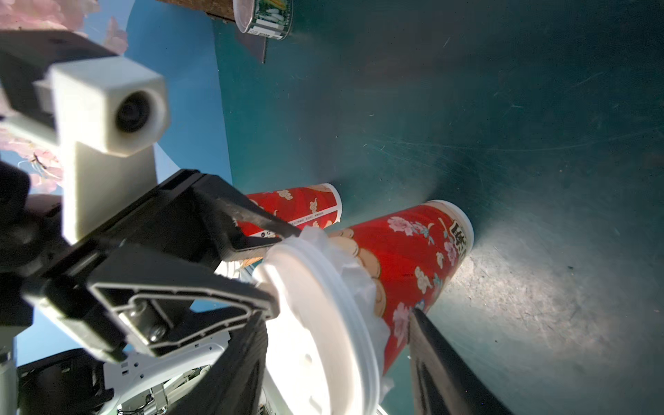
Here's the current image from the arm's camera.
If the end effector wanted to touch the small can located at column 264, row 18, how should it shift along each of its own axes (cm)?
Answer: left 10.1 cm, up 15.1 cm, forward 34.1 cm
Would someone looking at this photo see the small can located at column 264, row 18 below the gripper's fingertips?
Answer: nope
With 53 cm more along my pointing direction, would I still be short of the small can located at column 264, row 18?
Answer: nope
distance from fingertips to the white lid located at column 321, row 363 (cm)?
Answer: about 1.6 cm
